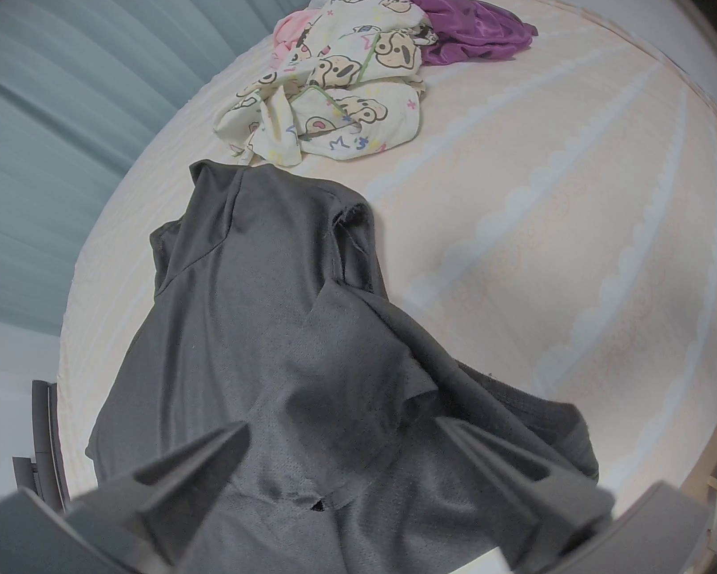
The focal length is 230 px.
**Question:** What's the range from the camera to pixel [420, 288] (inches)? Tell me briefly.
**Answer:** Along the camera's viewing axis, pixel [420, 288] is 5.1 in out.

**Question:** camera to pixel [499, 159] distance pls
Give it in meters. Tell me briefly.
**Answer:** The depth of pixel [499, 159] is 0.141 m.

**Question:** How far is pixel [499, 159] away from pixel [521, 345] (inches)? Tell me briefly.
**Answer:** Measured in 3D, the distance from pixel [499, 159] to pixel [521, 345] is 5.0 in.

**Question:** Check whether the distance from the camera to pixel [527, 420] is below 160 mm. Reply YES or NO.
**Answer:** YES.

